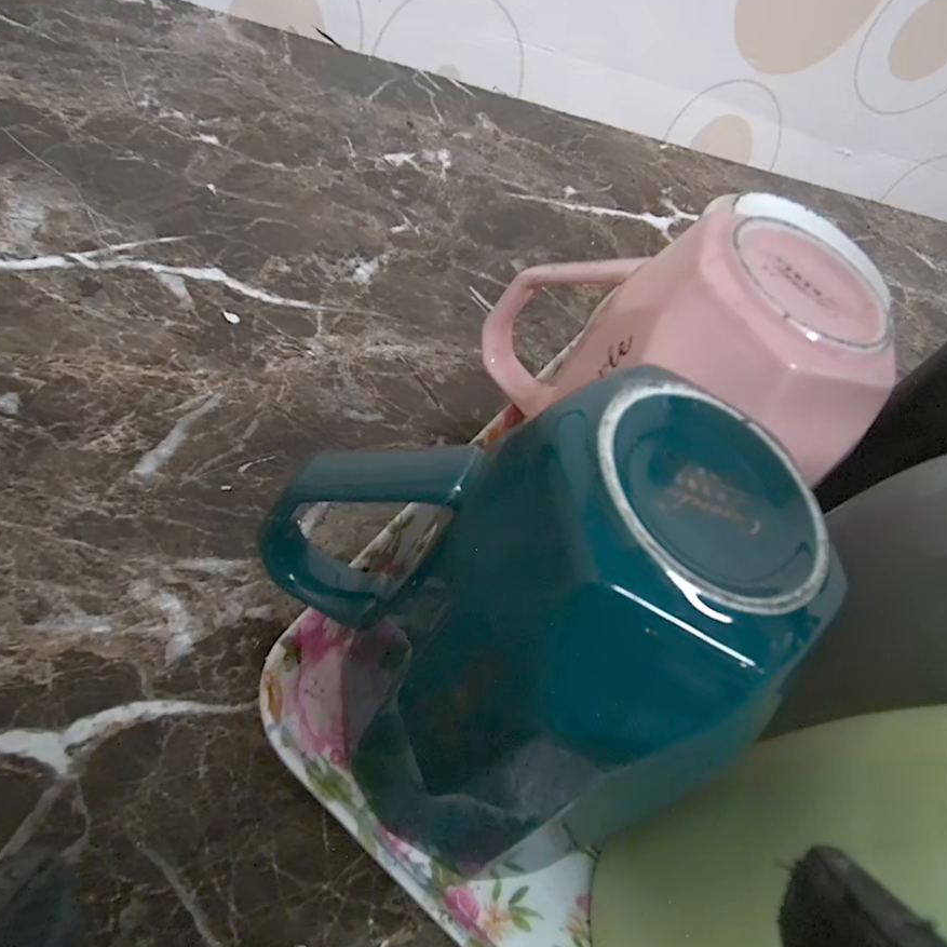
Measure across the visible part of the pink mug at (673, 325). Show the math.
Actual size: about 12.6 cm
Edges: (496, 304), (895, 352)
Size in the image = sqrt((895 - 496)^2 + (352 - 304)^2) = 402 px
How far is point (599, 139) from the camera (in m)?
0.47
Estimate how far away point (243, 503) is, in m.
0.23
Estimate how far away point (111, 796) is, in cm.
17.7
